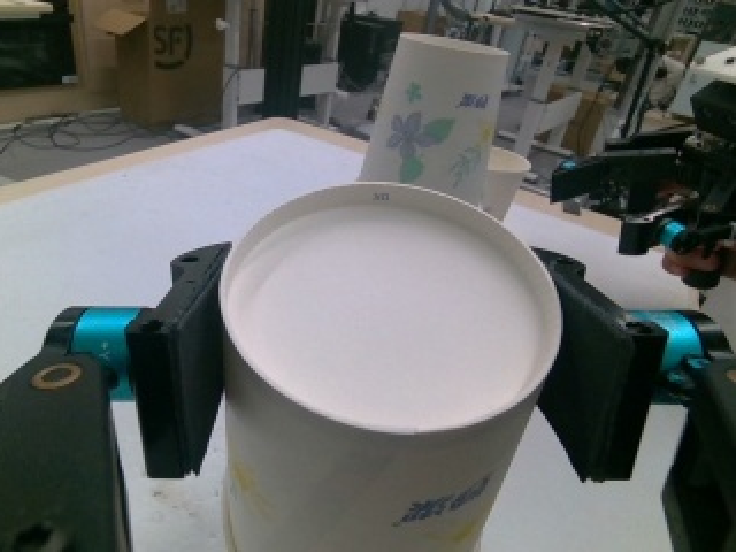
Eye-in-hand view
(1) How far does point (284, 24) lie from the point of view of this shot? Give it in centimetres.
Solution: around 140 cm
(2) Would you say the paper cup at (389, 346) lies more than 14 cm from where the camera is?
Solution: no
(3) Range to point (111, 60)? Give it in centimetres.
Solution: around 250 cm
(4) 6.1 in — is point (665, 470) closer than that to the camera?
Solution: no
